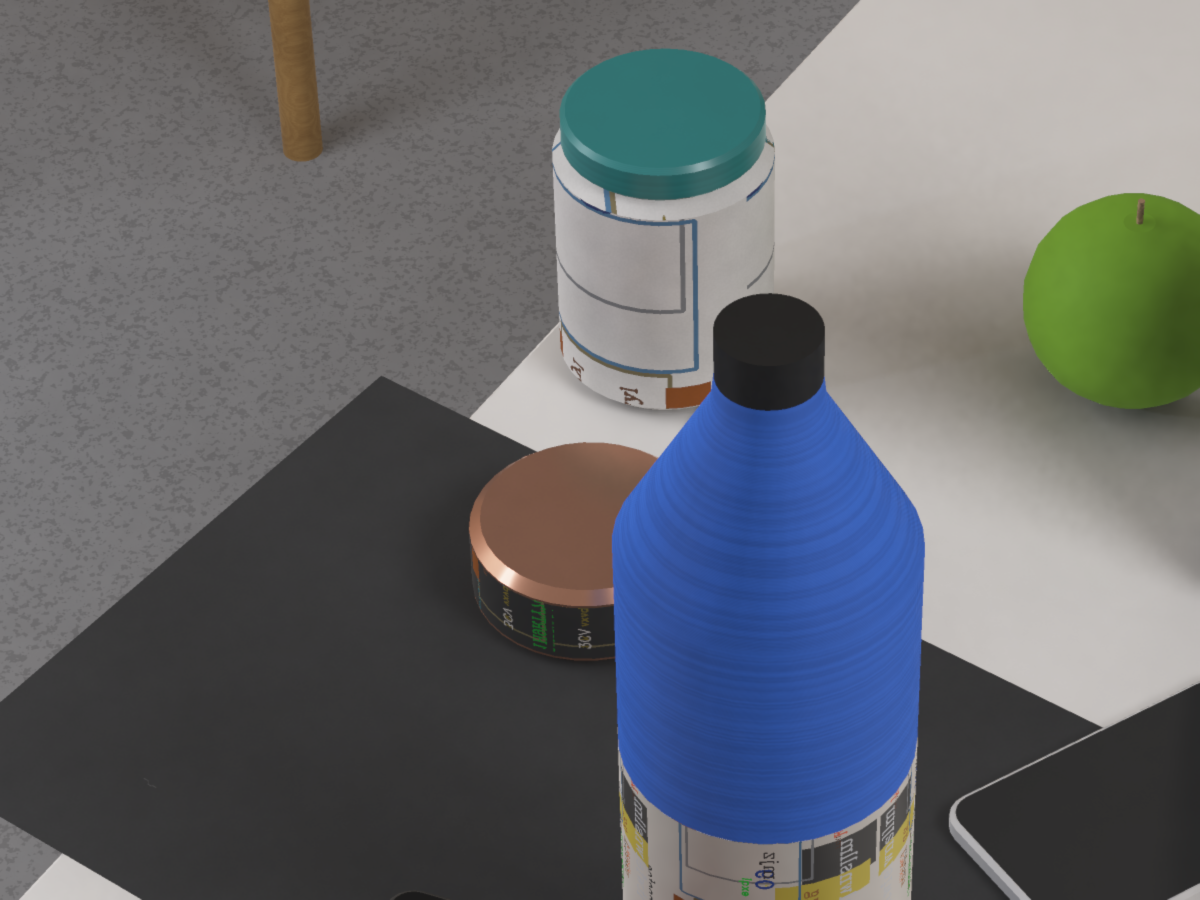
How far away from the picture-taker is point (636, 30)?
113.41 inches

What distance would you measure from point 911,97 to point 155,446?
1.02 meters

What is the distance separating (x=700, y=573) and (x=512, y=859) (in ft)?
0.93

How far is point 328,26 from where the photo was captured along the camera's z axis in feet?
9.49

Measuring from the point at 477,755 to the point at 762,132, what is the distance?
0.835ft

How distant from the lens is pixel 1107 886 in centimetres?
130.9

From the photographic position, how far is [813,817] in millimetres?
1125

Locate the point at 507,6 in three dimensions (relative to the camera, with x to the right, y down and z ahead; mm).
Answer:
(-68, -326, 2907)

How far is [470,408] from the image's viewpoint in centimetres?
257.9

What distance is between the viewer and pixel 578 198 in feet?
4.74

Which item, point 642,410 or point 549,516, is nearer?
point 549,516

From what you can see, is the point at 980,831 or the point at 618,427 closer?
the point at 980,831

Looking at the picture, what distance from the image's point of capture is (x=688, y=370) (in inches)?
58.34

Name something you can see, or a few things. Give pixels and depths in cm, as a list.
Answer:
- bottle [768,639]: 107.7 cm

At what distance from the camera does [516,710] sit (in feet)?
4.55

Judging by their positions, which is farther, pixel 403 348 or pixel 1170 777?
pixel 403 348

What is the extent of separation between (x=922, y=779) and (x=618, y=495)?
15.4 centimetres

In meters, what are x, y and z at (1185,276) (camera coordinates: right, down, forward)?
(0.214, -0.063, 1.447)
